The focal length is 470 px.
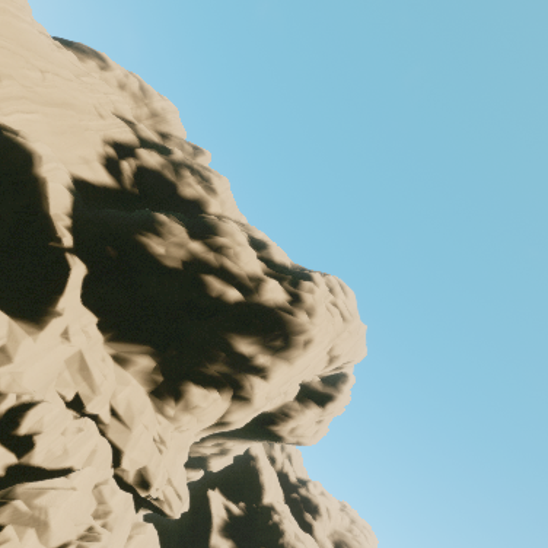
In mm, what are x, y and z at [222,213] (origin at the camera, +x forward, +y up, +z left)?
(33030, 4164, 3776)

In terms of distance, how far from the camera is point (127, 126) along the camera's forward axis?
33462mm

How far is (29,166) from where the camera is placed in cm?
2099

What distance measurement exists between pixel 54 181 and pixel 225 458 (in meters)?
25.0

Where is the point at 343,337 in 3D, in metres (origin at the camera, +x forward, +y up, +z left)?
(29.73, -4.12, -4.29)

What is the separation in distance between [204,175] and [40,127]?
11985 millimetres

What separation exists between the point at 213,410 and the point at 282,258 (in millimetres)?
10240

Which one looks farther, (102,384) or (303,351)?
(303,351)

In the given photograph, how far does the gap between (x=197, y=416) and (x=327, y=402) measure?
13394 mm

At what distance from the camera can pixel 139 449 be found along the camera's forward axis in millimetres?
18119

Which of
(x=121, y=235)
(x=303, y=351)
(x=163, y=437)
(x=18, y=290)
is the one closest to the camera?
(x=18, y=290)

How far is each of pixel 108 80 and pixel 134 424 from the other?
29.9 metres

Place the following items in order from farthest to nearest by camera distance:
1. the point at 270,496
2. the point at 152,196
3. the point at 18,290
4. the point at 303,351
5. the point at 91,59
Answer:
the point at 270,496
the point at 91,59
the point at 152,196
the point at 303,351
the point at 18,290

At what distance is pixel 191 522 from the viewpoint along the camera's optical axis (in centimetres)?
3769

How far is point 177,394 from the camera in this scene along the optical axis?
71.1ft

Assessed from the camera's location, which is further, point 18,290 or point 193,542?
point 193,542

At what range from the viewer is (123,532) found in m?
15.2

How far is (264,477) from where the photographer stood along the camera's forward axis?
44711 mm

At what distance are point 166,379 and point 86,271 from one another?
6194 millimetres

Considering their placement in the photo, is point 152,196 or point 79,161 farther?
point 152,196

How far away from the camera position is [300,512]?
154ft

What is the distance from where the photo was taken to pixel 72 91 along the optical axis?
29.4 meters

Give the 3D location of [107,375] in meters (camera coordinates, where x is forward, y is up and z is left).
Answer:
(18.79, -4.23, 6.97)
